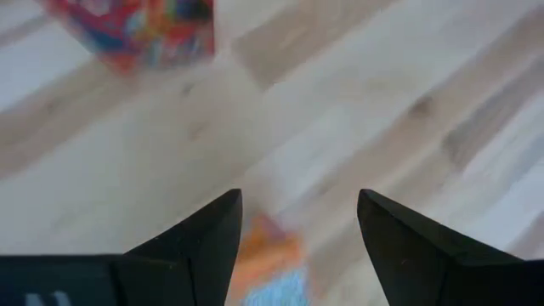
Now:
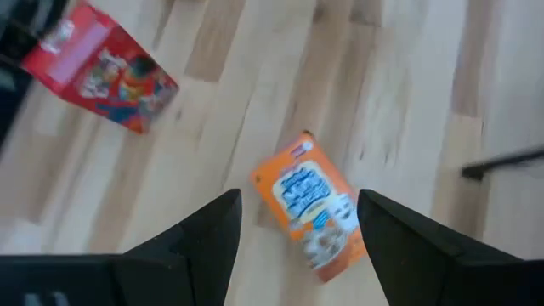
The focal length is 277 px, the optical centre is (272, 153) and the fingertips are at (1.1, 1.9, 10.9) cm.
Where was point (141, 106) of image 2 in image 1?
[147, 50]
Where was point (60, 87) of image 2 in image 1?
out of view
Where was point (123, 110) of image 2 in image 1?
[114, 41]
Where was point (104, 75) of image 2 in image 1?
out of view
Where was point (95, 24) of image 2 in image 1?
out of view
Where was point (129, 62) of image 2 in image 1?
out of view
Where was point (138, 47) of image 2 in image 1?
out of view
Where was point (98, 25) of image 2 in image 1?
out of view
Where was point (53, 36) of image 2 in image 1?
out of view
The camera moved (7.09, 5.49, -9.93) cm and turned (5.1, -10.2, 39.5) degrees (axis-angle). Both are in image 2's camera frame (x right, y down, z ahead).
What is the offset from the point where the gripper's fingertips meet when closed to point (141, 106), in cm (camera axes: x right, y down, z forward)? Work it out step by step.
Same point in image 1: (147, 50)
Lens distortion: small
With the camera's turn undone = (147, 50) rotated by (-5.1, 10.2, -39.5) degrees = (175, 159)
Shift in y = 159 − 106 = 53 px
Pixels from centre = 159 − 153 = 6 px
Depth = (focal length × move down − pixels from centre × move ahead) / shift = (277 × 5.49 − 6 × (-9.93)) / 53 = (1520.73 − (-59.58)) / 53 = 1580.31 / 53 = 29.8 cm
Right of the camera ≈ -14.3 cm
Down from the camera ≈ -5.1 cm
Offset = (right, down, depth) − fingertips = (-14.3, -5.1, 29.8) − (1.1, 1.9, 10.9) = (-15.4, -7.0, 18.9) cm
Between the fingers? no
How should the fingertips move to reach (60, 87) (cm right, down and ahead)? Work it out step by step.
Same point in image 1: out of view, so can't triangulate
Depth ≈ 20.6 cm
Right of the camera ≈ -16.0 cm
Down from the camera ≈ -5.0 cm
Offset = (right, down, depth) − fingertips = (-16.0, -5.0, 20.6) − (1.1, 1.9, 10.9) = (-17.1, -6.9, 9.7) cm
Between the fingers? no
